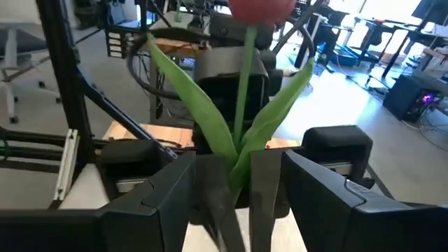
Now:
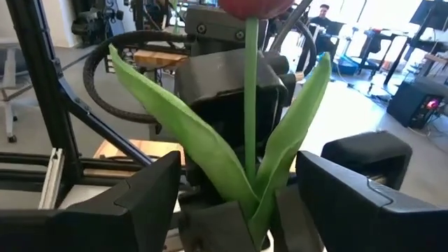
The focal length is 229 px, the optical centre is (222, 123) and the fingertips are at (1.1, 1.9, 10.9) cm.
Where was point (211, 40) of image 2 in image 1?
[228, 39]
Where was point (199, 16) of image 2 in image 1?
[222, 22]
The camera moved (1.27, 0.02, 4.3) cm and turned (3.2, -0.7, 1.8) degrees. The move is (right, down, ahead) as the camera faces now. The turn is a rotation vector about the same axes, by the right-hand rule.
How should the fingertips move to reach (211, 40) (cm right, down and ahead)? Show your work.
Match in image 1: (228, 39)
Lens distortion: small
Without the rotation = (228, 39) rotated by (-3.2, 0.7, -1.8) degrees = (228, 53)
Disparity in x = 228 - 211 = 17 px
Pixels from centre = 228 - 222 = 6 px
Depth = (focal length × move right - pixels from centre × move ahead) / disparity = (229 × 1.27 - 6 × 4.3) / 17 = (290.83 - 25.8) / 17 = 265.03 / 17 = 15.6 cm
Right of the camera = (x - centre x) × depth / focal length = (211 - 222) × 15.6 / 229 = -0.7 cm
Down from the camera = (y - centre y) × depth / focal length = (40 - 123) × 15.6 / 229 = -5.7 cm
From the fingertips = (right, down, depth) - fingertips = (-0.7, -5.7, 15.6) - (1.1, 1.9, 10.9) = (-1.8, -7.6, 4.7) cm
Is that point where the fingertips would close? no
